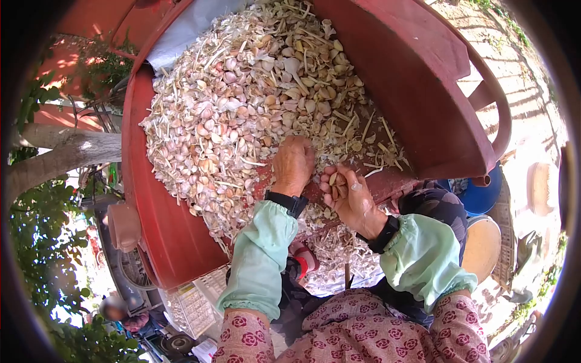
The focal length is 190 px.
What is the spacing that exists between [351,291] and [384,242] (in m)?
0.24

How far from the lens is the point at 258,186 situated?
0.47m

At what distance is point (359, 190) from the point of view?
0.28 metres

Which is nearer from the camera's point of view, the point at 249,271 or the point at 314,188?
the point at 249,271

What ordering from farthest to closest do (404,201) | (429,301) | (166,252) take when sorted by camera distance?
1. (404,201)
2. (166,252)
3. (429,301)

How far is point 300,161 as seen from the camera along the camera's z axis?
335 millimetres

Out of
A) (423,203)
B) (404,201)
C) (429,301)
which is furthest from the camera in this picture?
(404,201)

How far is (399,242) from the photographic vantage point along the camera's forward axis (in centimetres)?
23.8

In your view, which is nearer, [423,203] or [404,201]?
[423,203]

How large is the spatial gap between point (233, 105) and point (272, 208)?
0.769 ft

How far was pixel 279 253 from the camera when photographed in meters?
0.29

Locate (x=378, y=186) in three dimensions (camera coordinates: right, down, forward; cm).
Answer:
(18.0, -0.4, 34.6)

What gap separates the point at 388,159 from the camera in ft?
1.07

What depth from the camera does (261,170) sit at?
1.531 ft

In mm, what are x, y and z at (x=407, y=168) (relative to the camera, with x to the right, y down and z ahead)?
(234, -40, 316)

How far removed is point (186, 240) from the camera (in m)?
0.43

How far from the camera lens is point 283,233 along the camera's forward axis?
0.29 m

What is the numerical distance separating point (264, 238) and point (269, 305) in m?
0.12

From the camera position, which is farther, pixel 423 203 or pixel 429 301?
pixel 423 203

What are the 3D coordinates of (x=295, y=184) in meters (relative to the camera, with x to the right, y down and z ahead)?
(0.010, -0.007, 0.329)

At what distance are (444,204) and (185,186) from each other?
572 mm

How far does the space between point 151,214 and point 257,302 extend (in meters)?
0.33

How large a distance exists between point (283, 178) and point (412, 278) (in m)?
0.29
